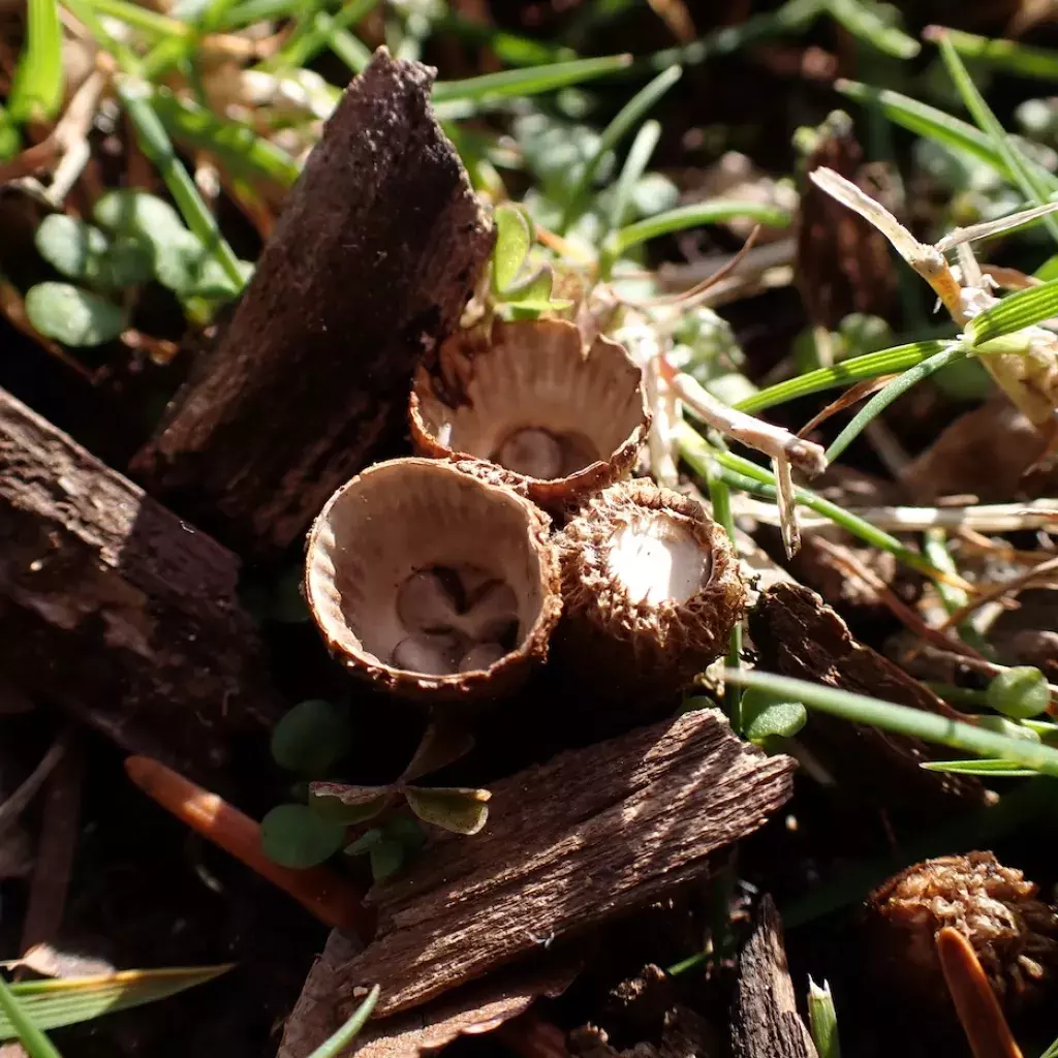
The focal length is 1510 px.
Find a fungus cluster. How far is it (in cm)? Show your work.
Pixel: (496, 548)
Opposite edges: (309, 535), (721, 529)
Size in the image = sqrt((721 - 309)^2 + (535 - 529)^2) = 412 px
Physical size ≈ 1.2 cm
Depth = focal length * physical size / size in the image = 1510 * 1.2 / 412 = 4.4 cm
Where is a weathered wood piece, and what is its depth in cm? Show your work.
Pixel: (328, 320)
Opposite edges: (222, 536), (430, 71)
Size in the image = sqrt((430 - 222)^2 + (536 - 71)^2) = 509 px
Physical size ≈ 1.6 cm
Depth = focal length * physical size / size in the image = 1510 * 1.6 / 509 = 4.7 cm
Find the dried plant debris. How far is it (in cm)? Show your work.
Pixel: (567, 856)
Opposite edges: (342, 986), (786, 757)
Size in the image = sqrt((786 - 342)^2 + (986 - 757)^2) = 500 px
Physical size ≈ 1.4 cm
Depth = focal length * physical size / size in the image = 1510 * 1.4 / 500 = 4.2 cm
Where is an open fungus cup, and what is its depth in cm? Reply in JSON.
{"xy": [433, 581], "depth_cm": 4.7}
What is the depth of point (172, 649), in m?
0.046
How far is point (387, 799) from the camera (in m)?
0.042
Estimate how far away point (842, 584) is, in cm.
4.9
